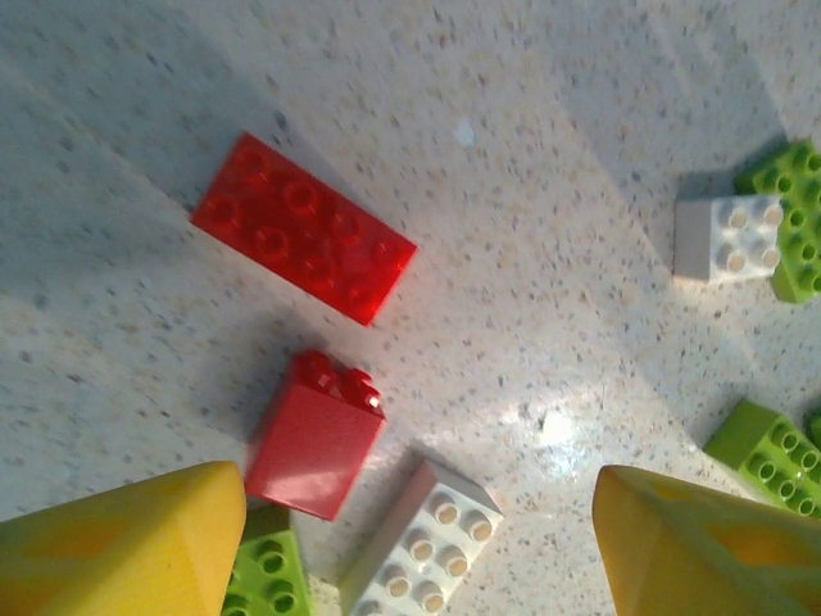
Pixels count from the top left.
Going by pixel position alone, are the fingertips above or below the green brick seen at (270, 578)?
above
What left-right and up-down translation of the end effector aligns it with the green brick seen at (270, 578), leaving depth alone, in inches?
left 2.0 inches; down 3.4 inches
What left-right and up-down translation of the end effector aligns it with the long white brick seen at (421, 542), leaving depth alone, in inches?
right 0.1 inches; down 3.2 inches
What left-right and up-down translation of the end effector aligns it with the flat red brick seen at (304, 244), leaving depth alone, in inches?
left 1.4 inches; up 0.8 inches
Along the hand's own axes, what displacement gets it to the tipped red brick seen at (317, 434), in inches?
left 1.2 inches; down 1.2 inches; forward 2.0 inches
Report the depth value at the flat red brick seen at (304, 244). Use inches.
around 6.0 inches
